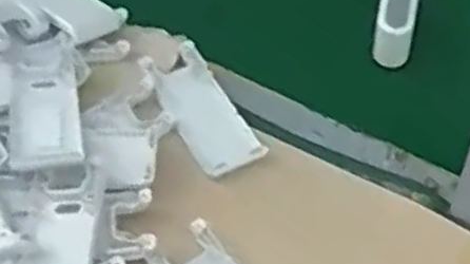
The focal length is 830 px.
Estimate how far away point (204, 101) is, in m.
0.516
